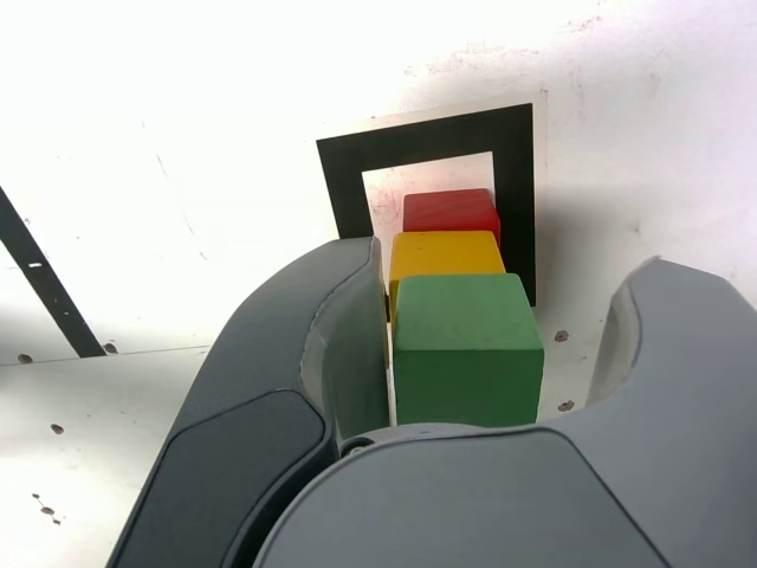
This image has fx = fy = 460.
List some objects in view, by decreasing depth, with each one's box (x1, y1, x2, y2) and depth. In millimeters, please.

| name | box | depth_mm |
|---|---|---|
| red cube | [402, 189, 500, 247] | 199 |
| yellow cube | [389, 231, 505, 327] | 167 |

